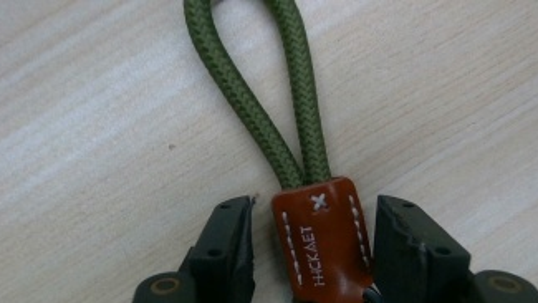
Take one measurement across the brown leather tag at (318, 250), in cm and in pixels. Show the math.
Real size ≈ 2.4 cm
Edges: (286, 259), (367, 239)
Apparent size = √((367 − 286)² + (259 − 239)²) = 83 px
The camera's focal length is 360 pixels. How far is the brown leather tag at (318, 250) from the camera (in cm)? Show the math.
Depth = focal length × real size ÷ apparent size = 360 × 2.4 ÷ 83 = 10.4 cm
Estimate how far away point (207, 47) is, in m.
0.094
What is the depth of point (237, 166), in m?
0.106
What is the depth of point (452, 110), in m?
0.113
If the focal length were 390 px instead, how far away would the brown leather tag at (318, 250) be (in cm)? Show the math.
Depth = focal length × real size ÷ apparent size = 390 × 2.4 ÷ 83 = 11.3 cm
